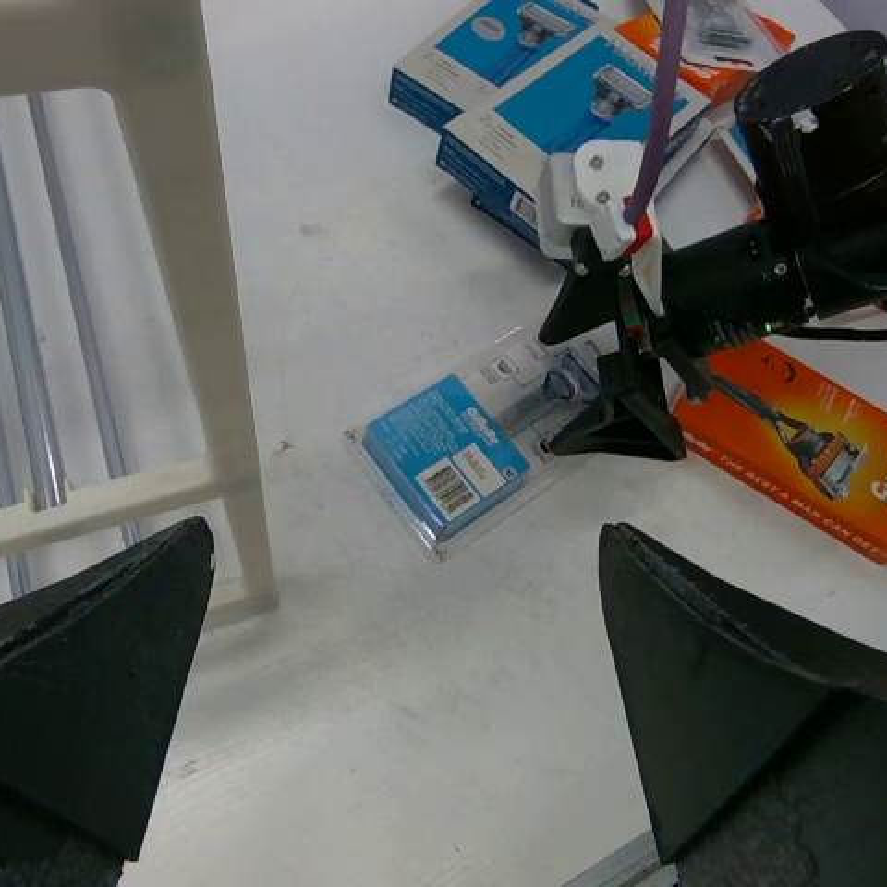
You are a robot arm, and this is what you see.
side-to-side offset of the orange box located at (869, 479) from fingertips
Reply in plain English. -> For the orange box located at (869, 479): 29.4 centimetres to the right.
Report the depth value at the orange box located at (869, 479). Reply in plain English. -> The orange box located at (869, 479) sits about 48.2 centimetres away.
